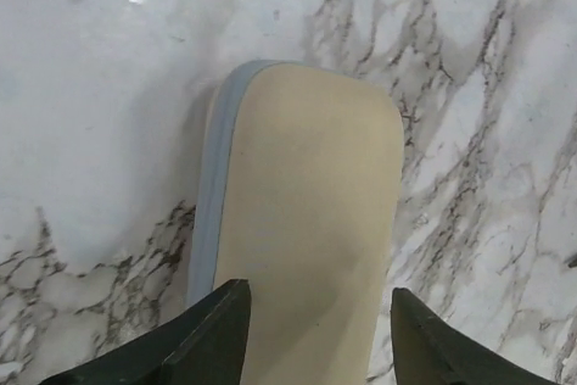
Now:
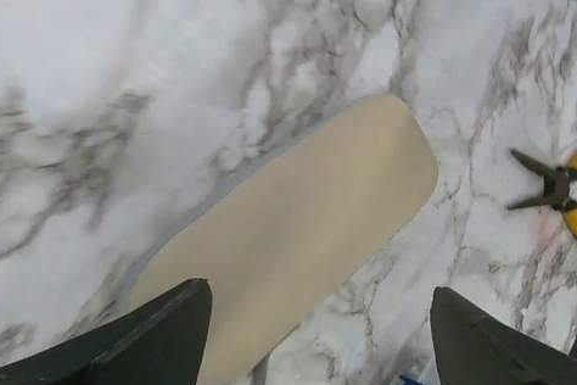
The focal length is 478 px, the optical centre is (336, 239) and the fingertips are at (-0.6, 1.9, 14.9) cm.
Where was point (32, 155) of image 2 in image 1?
[69, 299]
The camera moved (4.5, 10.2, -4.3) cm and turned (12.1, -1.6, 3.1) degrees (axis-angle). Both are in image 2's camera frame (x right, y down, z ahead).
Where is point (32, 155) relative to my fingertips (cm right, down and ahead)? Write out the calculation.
Same point in image 1: (69, 299)
Lens distortion: small
Without the rotation = (69, 299) rotated by (-12.1, 1.6, -3.1) degrees = (79, 419)
Disparity in y = 419 − 155 = 264 px
Pixels from centre = 419 − 239 = 180 px
Depth = (focal length × move down − pixels from centre × move ahead) / disparity = (478 × 10.2 − 180 × (-4.3)) / 264 = (4875.6 − (-774)) / 264 = 5649.6 / 264 = 21.4 cm
Right of the camera ≈ -13.8 cm
Down from the camera ≈ -3.8 cm
From the fingertips = (right, down, depth) − fingertips = (-13.8, -3.8, 21.4) − (-0.6, 1.9, 14.9) = (-13.2, -5.7, 6.5) cm
Would closing now pinch that exact spot? no
